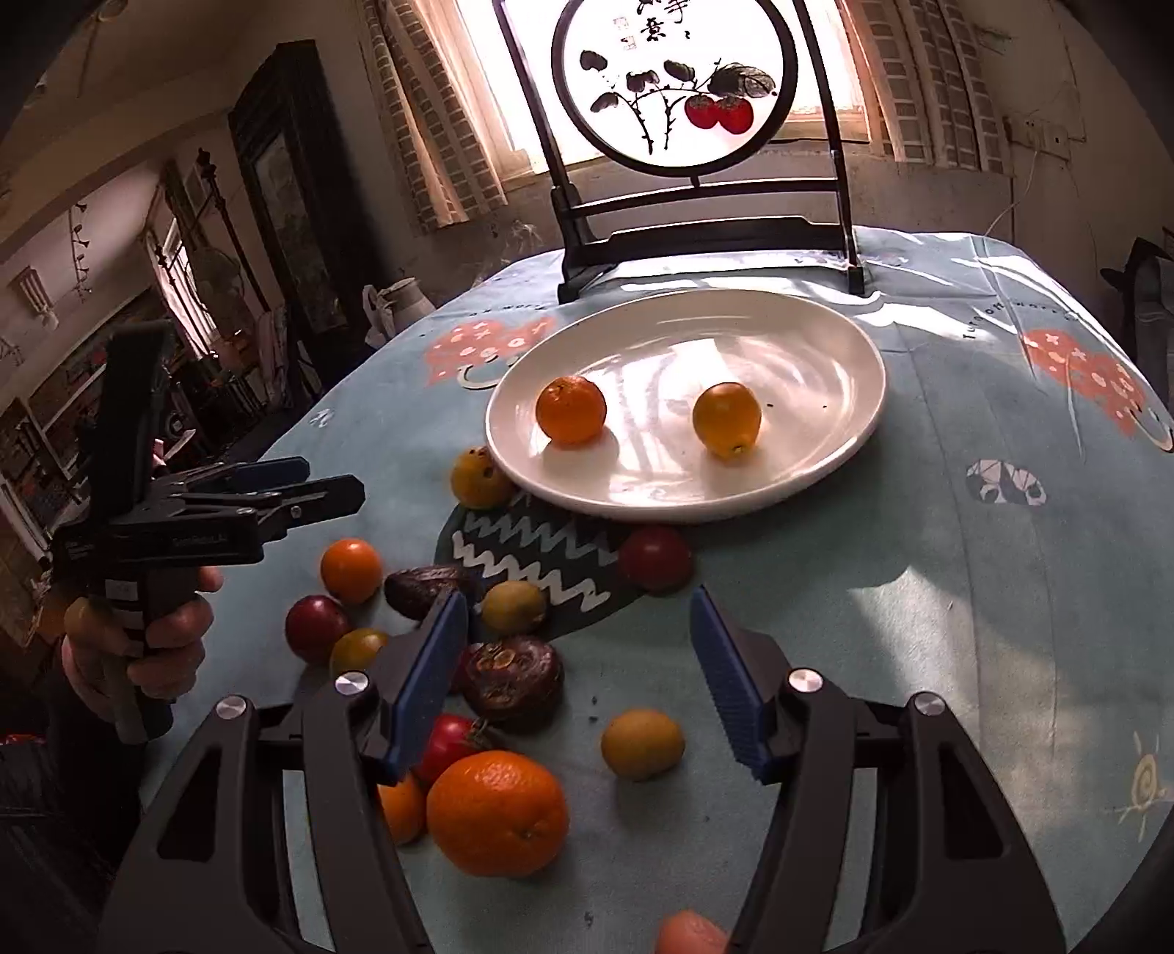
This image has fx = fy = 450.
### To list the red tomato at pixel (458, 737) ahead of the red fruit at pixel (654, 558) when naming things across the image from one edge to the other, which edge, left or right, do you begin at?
left

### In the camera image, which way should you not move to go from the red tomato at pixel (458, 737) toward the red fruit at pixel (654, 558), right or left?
left

